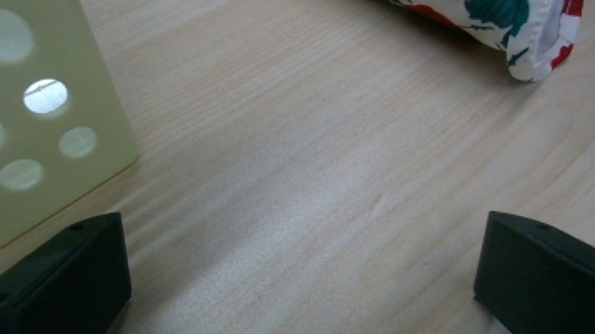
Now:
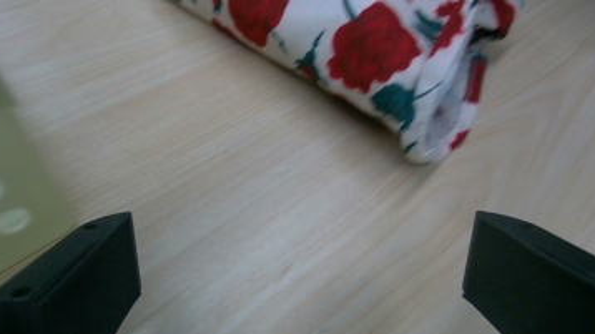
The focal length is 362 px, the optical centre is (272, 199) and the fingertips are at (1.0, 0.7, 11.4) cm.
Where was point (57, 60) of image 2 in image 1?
out of view
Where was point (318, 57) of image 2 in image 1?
out of view
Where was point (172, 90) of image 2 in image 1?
[227, 15]
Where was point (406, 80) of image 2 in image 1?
out of view
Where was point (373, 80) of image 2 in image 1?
out of view
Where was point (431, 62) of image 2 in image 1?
out of view
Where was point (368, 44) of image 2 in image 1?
out of view
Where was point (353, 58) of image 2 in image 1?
out of view
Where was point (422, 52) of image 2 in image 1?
out of view
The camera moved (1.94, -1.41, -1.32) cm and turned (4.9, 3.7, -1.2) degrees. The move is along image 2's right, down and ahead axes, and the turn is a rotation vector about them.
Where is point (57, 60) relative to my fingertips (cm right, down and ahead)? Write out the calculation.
Same point in image 1: out of view, so can't triangulate
Estimated depth: about 17.7 cm
Right of the camera = (x - centre x) * depth / focal length = (57 - 272) * 17.7 / 362 = -10.5 cm
Down from the camera = (y - centre y) * depth / focal length = (60 - 199) * 17.7 / 362 = -6.8 cm
Offset = (right, down, depth) - fingertips = (-10.5, -6.8, 17.7) - (1.0, 0.7, 11.4) = (-11.5, -7.5, 6.3) cm
Is that point where the fingertips would close? no
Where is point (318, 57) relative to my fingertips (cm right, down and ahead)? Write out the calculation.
Same point in image 1: out of view, so can't triangulate
Estimated depth: about 15.4 cm
Right of the camera = (x - centre x) * depth / focal length = (318 - 272) * 15.4 / 362 = 2.0 cm
Down from the camera = (y - centre y) * depth / focal length = (57 - 199) * 15.4 / 362 = -6.0 cm
Offset = (right, down, depth) - fingertips = (2.0, -6.0, 15.4) - (1.0, 0.7, 11.4) = (1.0, -6.7, 4.0) cm
Is that point where the fingertips would close? no
